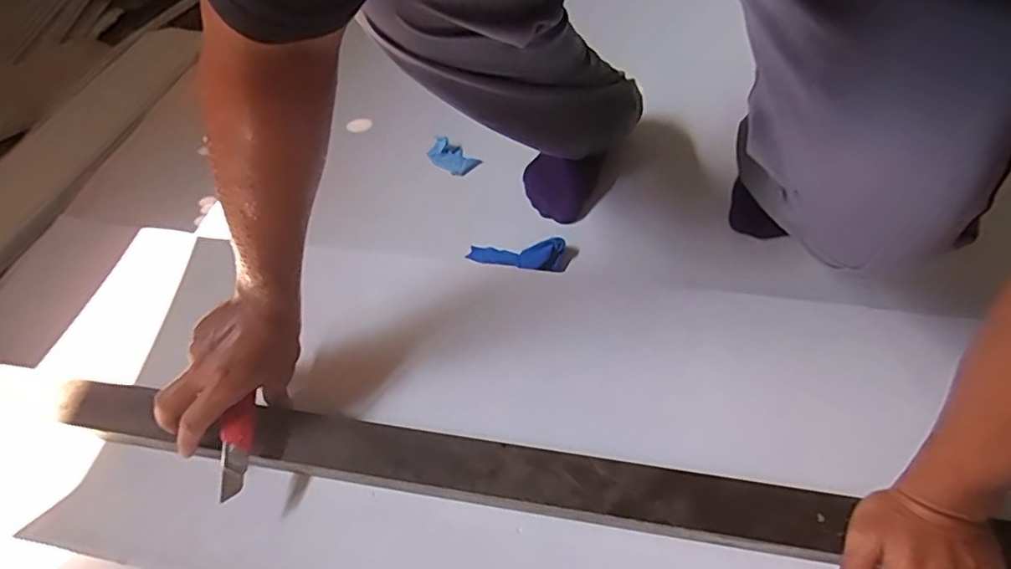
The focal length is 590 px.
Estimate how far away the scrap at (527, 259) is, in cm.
76.3
